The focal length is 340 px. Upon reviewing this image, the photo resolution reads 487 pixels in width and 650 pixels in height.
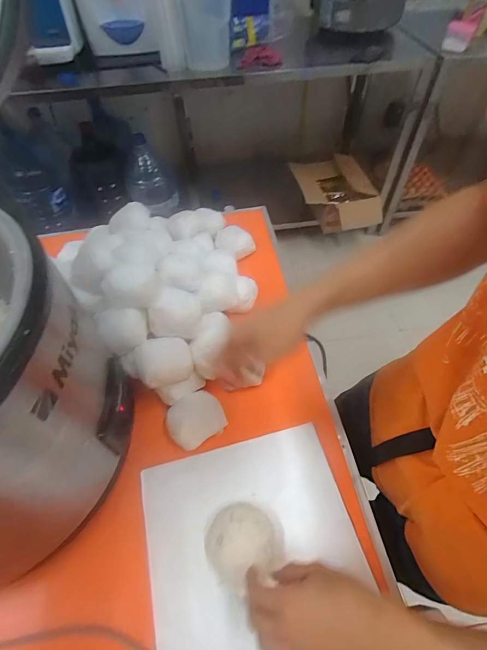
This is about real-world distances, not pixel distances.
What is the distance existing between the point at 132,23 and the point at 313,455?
1801 mm

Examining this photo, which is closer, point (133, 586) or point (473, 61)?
point (133, 586)

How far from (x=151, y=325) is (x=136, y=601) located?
0.39m

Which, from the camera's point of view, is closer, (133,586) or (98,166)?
(133,586)

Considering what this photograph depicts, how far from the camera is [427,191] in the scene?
6.092ft

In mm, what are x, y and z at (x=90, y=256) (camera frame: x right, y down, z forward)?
(-247, -109, 544)

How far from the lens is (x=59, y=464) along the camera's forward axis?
41.5cm

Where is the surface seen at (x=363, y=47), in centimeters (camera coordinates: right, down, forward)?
(50.8, -117.6, 143.2)

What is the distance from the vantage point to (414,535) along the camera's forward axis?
0.42 meters

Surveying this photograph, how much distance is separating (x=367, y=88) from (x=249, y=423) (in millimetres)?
2390

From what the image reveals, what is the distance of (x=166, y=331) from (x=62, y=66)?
4.657ft

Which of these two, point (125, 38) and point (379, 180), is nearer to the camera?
point (125, 38)

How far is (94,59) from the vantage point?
1.46m

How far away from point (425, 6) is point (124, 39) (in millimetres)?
1338

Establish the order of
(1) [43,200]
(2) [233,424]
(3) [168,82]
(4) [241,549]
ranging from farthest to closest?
(1) [43,200] > (3) [168,82] > (2) [233,424] > (4) [241,549]

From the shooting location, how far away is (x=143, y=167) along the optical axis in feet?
5.00

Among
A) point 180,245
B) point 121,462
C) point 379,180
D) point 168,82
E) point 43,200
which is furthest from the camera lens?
point 379,180

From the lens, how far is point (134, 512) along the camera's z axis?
0.55 m

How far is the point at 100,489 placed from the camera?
0.45 m

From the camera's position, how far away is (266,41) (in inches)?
57.11

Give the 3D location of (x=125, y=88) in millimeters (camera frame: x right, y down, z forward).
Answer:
(-433, -868, 1239)

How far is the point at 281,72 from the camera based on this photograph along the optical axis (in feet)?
4.46

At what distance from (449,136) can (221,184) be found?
136.2 cm
